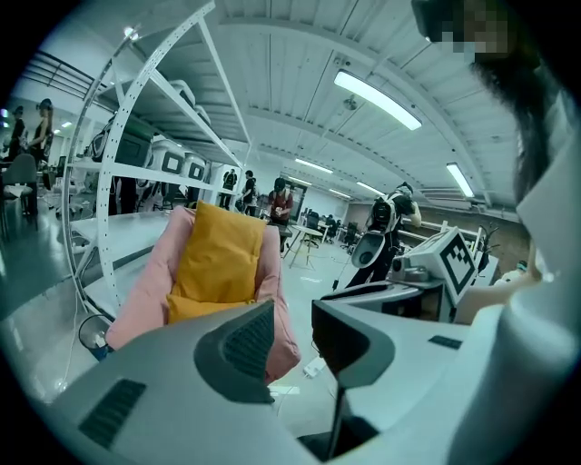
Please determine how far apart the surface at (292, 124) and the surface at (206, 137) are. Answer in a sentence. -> They're about 212 cm apart.
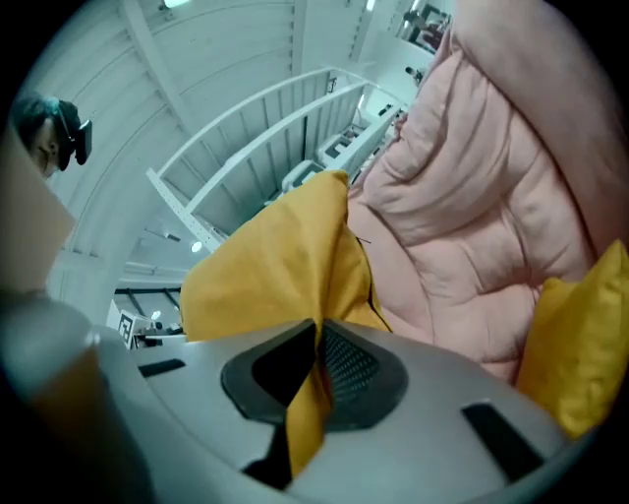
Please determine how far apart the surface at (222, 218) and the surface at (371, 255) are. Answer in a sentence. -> They're about 89 cm apart.
